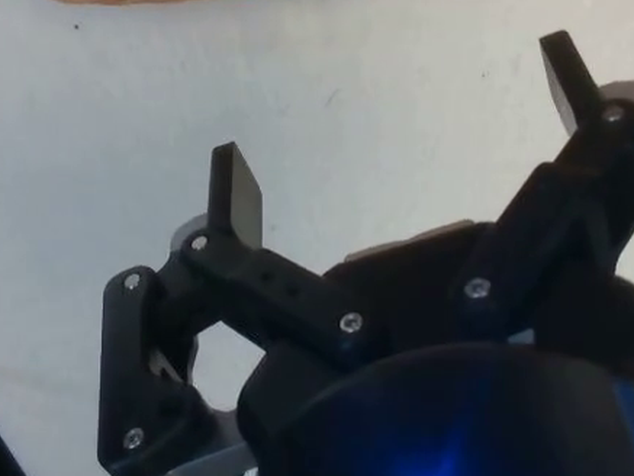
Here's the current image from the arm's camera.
[request] How far is the spot at [406, 180] from me, looking through this camera? Tell me briefly.
[reply] Approximately 52.2 cm.
[request] Tell me the distance from the viewpoint to the spot at [25, 238]. Tell me briefly.
[reply] Around 55.3 cm.
[request] Depth to the spot at [456, 105], please. Tell me briefly.
[reply] Close to 48.7 cm.
[request] Which of these is closer to the viewer: the spot at [61, 206] or the spot at [286, 42]? Tell me briefly.
[reply] The spot at [286, 42] is closer.
[request] Need depth of the spot at [277, 154] from the camera. Tell me briefly.
[reply] About 50.8 cm from the camera.
[request] In this picture, how far from the camera is the spot at [495, 42]? Tell me briefly.
[reply] I'd say 46.1 cm.
